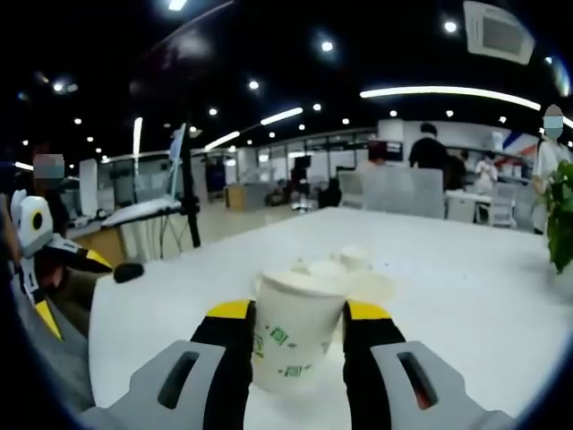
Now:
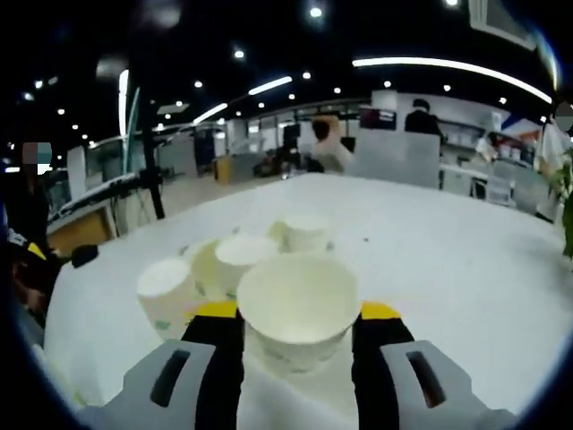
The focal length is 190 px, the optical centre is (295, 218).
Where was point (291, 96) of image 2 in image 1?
[301, 126]
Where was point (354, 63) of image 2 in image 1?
[361, 94]
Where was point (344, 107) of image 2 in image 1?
[352, 137]
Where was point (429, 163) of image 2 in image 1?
[435, 196]
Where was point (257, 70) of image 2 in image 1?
[270, 100]
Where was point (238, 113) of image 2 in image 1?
[249, 141]
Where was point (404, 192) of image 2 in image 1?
[412, 223]
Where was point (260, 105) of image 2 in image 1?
[271, 134]
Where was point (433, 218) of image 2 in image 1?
[437, 245]
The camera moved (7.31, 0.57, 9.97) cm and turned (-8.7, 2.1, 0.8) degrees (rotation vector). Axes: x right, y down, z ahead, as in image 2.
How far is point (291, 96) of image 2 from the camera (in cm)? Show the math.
In image 1: (301, 126)
Lens distortion: too large to triangulate
Depth ~ 480.9 cm
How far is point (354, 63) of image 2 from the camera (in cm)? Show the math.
In image 1: (361, 94)
Lens distortion: too large to triangulate
Depth ~ 245.0 cm
